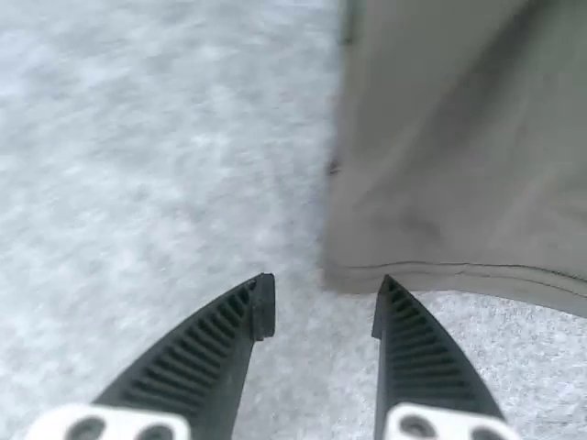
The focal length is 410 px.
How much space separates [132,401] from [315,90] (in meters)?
0.148

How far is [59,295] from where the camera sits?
0.742 ft

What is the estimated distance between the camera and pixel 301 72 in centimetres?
18.4

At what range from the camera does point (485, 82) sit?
0.587 ft

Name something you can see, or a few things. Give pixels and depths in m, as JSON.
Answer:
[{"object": "brown shirt", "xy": [459, 165], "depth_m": 0.191}]

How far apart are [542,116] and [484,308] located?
0.353 feet

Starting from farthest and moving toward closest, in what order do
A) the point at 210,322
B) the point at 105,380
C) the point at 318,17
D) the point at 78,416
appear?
the point at 105,380 > the point at 318,17 > the point at 210,322 > the point at 78,416

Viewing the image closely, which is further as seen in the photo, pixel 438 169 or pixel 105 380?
pixel 105 380

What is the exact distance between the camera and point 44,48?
0.181 metres

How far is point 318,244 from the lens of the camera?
21.7 centimetres

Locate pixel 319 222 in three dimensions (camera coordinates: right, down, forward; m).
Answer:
(0.009, 0.001, 0.212)

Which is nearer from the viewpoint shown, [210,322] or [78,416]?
[78,416]

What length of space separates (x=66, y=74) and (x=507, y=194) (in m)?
0.207

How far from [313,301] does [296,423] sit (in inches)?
3.48

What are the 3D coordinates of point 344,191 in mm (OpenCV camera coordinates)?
(20, -14, 202)

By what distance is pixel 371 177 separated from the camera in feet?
0.648

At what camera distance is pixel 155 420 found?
72 millimetres

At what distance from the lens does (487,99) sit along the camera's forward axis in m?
0.181
